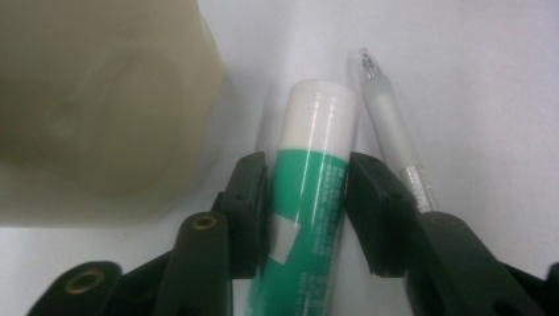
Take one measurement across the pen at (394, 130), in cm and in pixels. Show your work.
Actual size ≈ 1.1 cm
Opposite edges: (378, 137), (405, 127)
Size in the image = sqrt((405 - 378)^2 + (137 - 127)^2) = 29 px
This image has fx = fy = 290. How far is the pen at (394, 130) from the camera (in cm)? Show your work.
Distance from the camera = focal length * actual size / size in the image = 290 * 1.1 / 29 = 11.0 cm
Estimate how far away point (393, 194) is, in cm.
7.1
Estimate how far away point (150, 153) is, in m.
0.08
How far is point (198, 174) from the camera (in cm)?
11.9
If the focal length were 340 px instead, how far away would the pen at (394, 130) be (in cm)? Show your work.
Distance from the camera = focal length * actual size / size in the image = 340 * 1.1 / 29 = 12.9 cm
